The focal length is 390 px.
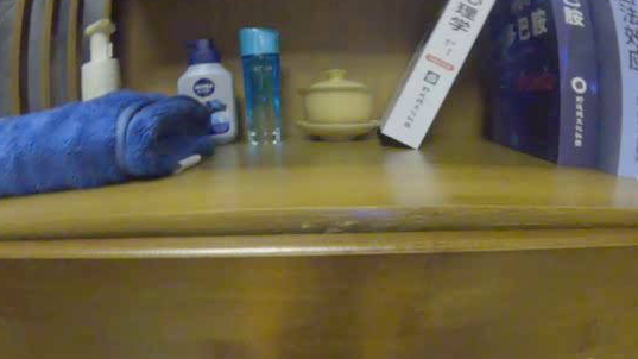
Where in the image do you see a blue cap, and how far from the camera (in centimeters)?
(203, 52), 39.3 centimeters

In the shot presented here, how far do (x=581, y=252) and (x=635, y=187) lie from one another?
4.48 inches

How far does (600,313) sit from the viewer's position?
0.127 meters

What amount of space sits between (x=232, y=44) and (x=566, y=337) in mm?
474

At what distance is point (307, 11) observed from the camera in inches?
17.69

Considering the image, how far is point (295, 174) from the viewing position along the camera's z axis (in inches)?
7.81

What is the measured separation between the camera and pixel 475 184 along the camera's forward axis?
0.170 metres

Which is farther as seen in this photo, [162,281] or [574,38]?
[574,38]

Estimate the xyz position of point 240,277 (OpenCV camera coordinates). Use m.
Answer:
(-0.026, 0.036, 0.122)

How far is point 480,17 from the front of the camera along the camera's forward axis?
0.921 feet

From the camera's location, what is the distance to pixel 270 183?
17.8 cm

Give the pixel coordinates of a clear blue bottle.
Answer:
(261, 83)

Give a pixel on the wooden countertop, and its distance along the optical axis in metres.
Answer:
(358,193), 0.153 metres

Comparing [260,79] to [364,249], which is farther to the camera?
[260,79]

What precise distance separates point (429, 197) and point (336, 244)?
0.043 m

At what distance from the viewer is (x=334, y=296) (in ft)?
0.405

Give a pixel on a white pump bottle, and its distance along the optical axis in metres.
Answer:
[99,61], 0.361 metres

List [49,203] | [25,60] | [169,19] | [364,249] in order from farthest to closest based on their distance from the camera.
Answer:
[169,19] > [25,60] > [49,203] > [364,249]

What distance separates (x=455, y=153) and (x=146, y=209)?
223 millimetres

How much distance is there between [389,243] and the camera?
0.408 ft

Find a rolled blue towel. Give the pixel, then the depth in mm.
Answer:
[80,144], 187 mm

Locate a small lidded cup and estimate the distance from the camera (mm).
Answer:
[336, 105], 371 mm

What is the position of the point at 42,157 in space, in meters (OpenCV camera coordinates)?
(-0.159, -0.024, 0.186)
